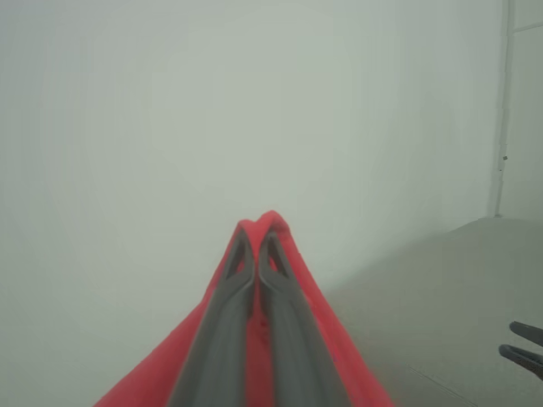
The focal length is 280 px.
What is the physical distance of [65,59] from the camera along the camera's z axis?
416mm

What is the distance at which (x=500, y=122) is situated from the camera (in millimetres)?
1033

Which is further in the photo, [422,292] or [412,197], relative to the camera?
[412,197]

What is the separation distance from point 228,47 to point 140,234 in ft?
1.374

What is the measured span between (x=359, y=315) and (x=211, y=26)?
2.256ft

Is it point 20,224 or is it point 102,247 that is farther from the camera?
point 102,247

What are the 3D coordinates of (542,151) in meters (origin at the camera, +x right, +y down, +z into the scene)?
(0.929, -0.178, 0.934)

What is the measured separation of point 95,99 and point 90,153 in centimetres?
9.0

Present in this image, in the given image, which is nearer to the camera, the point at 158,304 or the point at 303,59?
the point at 158,304

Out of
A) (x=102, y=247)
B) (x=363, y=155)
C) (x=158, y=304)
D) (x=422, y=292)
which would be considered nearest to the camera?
(x=102, y=247)

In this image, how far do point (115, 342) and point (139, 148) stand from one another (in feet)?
1.214

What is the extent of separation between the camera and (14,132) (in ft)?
1.268

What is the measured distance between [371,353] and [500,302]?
0.321 meters

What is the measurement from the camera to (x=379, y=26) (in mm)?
823

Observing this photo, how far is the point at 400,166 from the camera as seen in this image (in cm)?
86.7

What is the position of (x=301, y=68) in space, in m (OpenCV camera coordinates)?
(0.076, -0.334, 0.693)

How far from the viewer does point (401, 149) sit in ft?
2.830

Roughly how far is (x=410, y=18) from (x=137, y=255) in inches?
38.20

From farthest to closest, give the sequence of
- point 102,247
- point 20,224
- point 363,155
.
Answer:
point 363,155, point 102,247, point 20,224

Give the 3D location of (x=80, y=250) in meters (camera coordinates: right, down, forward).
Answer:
(-0.326, 0.079, 0.452)

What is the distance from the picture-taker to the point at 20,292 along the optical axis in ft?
1.329

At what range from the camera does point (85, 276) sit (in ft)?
1.508

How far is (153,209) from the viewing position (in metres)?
0.520
